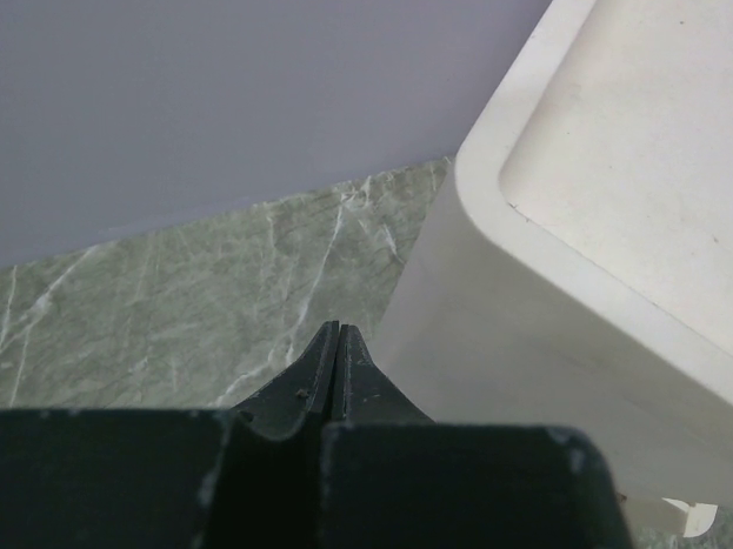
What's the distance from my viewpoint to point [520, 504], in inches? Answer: About 1.2 in.
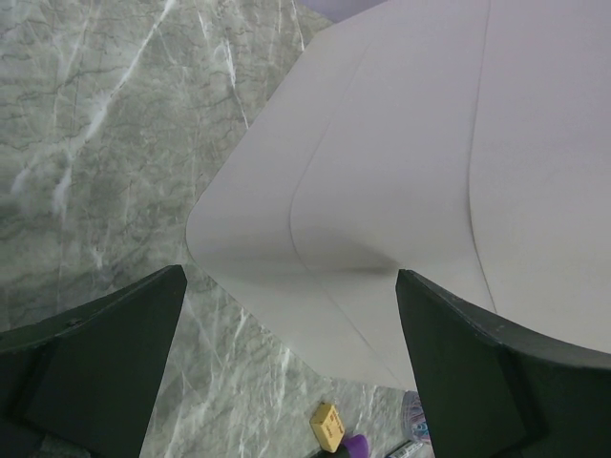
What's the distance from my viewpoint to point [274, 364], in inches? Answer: About 10.6 in.
